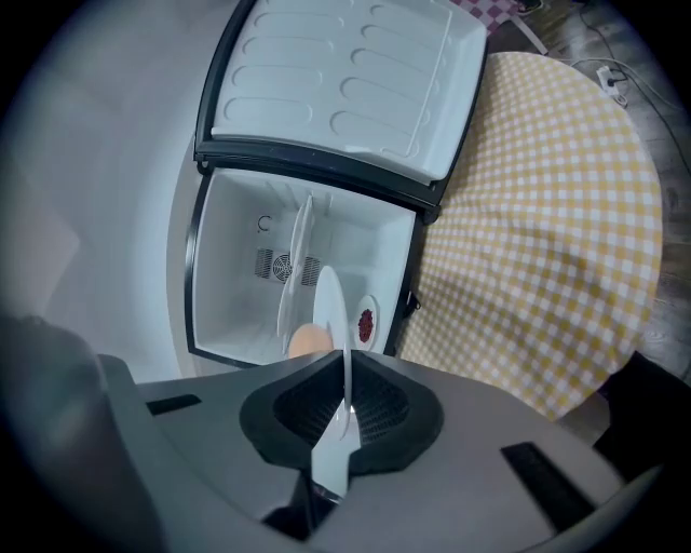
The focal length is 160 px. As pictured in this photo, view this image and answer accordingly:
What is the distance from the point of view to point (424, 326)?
12.30 inches

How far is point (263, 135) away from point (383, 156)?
17.7 cm

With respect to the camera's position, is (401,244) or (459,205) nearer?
(459,205)

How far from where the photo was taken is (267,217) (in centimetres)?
45.3

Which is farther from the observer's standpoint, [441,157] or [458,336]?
[458,336]

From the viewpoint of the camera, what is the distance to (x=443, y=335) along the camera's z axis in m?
0.259

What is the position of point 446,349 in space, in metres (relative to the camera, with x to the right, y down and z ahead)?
(0.172, 0.131, 0.244)

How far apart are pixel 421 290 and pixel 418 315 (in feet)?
0.191

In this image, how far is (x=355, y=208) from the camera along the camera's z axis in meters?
0.351

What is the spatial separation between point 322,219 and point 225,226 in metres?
0.267

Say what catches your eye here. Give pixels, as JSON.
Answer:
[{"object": "plate", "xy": [330, 314]}]

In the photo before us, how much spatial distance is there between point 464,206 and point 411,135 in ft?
0.493

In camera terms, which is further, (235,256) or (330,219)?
(330,219)

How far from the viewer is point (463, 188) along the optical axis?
24.2 centimetres

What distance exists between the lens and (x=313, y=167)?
0.742 feet

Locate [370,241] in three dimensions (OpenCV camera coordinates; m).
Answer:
(0.074, -0.104, 0.510)

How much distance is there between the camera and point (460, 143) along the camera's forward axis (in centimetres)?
18.3

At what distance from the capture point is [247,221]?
1.381 ft
